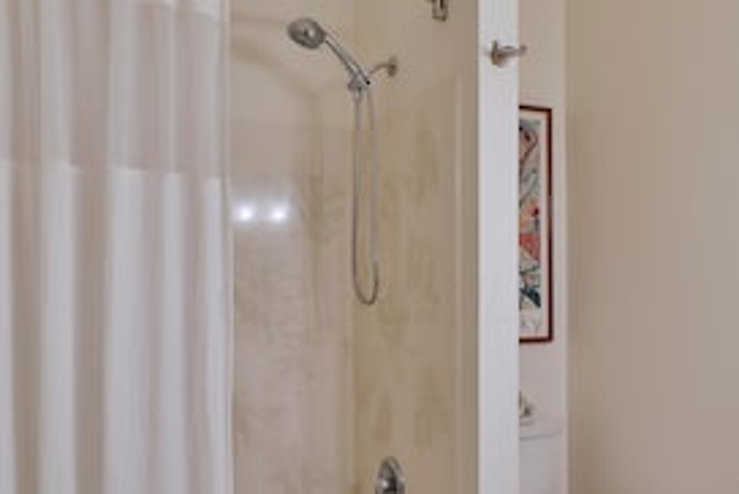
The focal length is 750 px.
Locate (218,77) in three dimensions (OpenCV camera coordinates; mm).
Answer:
(-352, -393, 1805)

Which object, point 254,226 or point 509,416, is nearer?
point 509,416

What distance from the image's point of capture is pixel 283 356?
2.51m

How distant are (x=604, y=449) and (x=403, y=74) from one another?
59.5 inches

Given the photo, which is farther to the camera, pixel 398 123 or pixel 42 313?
pixel 398 123

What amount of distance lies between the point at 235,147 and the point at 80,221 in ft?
2.90

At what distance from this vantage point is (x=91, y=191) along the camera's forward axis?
170 centimetres

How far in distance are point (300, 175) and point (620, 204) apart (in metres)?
1.13

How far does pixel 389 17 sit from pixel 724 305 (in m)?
1.36

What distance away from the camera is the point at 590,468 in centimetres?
274

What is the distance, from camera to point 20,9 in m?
1.68

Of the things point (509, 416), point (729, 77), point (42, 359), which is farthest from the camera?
point (729, 77)

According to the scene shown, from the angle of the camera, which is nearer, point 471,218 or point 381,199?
point 471,218

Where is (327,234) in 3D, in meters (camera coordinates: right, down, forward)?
(-0.14, -0.03, 2.58)

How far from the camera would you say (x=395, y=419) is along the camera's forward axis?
2.30 m

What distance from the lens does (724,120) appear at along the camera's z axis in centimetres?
226

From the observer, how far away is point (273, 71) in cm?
256

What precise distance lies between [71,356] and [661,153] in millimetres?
1898

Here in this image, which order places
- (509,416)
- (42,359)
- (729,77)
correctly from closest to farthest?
1. (42,359)
2. (509,416)
3. (729,77)

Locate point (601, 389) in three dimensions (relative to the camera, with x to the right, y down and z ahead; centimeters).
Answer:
(86, 53, 270)

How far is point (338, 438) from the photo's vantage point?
2.56m

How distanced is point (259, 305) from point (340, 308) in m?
0.28

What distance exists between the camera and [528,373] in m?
2.81
